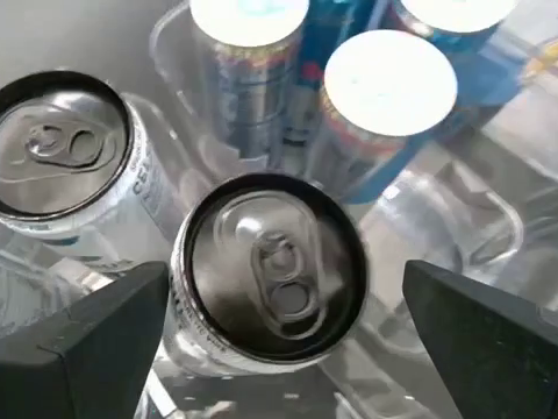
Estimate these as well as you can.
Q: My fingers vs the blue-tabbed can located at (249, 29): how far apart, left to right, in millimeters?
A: Should be 11 mm to the left.
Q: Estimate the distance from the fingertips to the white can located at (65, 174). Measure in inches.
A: I estimate 3.0 in.
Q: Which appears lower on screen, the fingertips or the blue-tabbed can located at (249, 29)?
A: The fingertips are lower in the shot.
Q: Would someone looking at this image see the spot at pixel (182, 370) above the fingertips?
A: No.
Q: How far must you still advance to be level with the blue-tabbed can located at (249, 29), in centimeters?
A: I'd say 8.4 cm.
